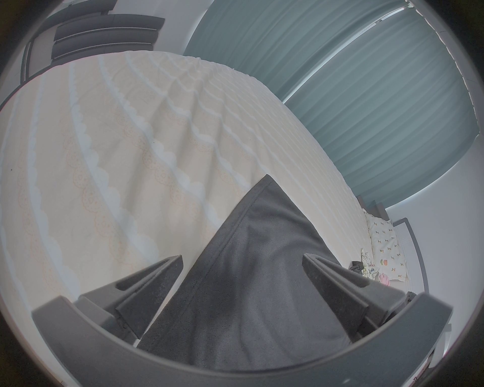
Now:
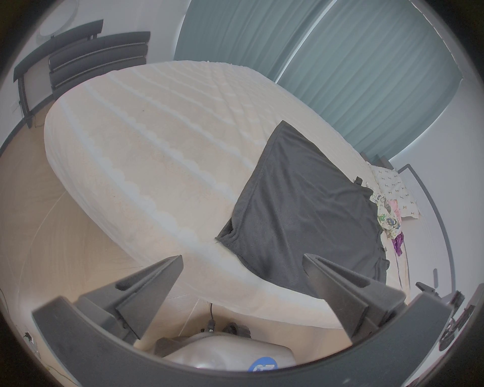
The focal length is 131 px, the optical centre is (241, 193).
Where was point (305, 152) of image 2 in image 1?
[291, 253]
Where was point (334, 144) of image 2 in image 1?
[336, 199]
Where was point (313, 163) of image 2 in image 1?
[297, 279]
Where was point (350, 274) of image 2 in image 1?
on the gripper
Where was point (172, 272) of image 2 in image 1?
on the gripper
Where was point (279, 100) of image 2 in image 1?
[278, 126]
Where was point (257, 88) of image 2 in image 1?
[251, 105]
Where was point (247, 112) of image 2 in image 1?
[188, 157]
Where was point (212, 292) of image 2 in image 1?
out of view
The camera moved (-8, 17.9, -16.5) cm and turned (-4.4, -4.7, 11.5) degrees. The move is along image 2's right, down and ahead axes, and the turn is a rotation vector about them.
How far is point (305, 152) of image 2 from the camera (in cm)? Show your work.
Same point in image 1: (291, 253)
Lens distortion: too large to triangulate
Estimated depth: about 34.5 cm
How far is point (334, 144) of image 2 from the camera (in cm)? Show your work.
Same point in image 1: (336, 199)
Lens distortion: too large to triangulate
Estimated depth: about 63.2 cm
